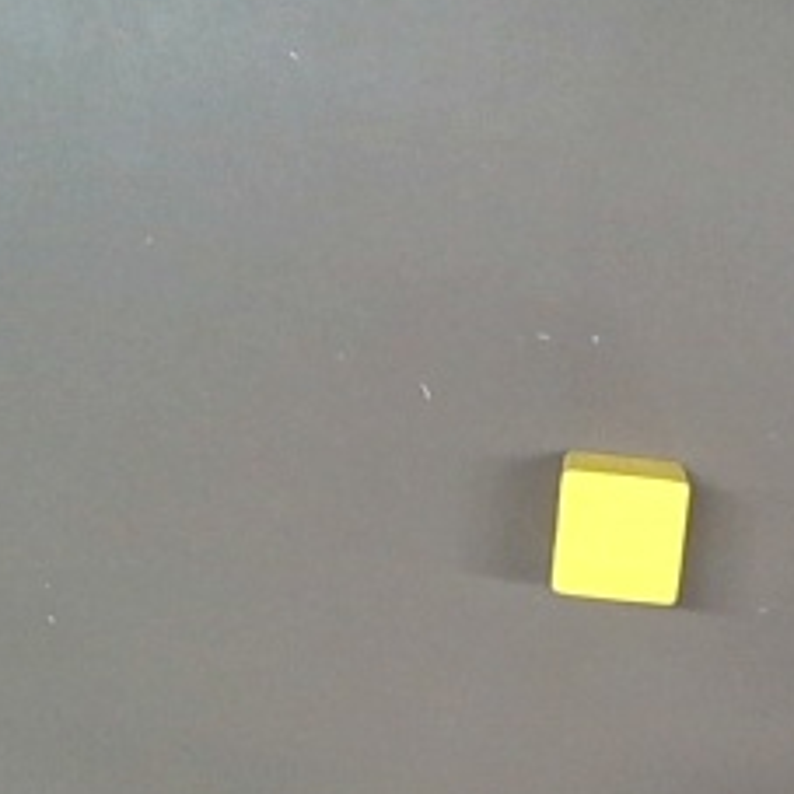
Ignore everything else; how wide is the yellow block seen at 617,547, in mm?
About 49 millimetres.
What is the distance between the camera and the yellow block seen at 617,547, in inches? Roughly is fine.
About 21 inches.
